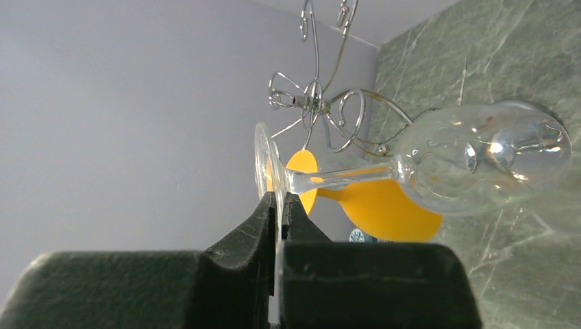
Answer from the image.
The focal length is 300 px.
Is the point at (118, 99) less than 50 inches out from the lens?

yep

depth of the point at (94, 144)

23.7 inches or so.

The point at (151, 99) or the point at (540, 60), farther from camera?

The point at (151, 99), by depth.

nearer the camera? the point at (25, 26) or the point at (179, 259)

The point at (179, 259) is closer to the camera.

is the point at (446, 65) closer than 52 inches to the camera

yep

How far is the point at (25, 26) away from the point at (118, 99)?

About 7.9 inches, straight-line.

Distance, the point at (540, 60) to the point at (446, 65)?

That's roughly 6.9 inches.

